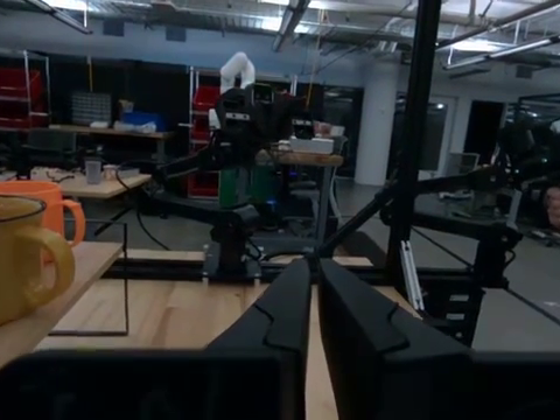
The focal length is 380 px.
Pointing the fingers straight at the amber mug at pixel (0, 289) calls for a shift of 25.2 cm to the left and 11.3 cm down.
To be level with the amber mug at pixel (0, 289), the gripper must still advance 17.9 cm.
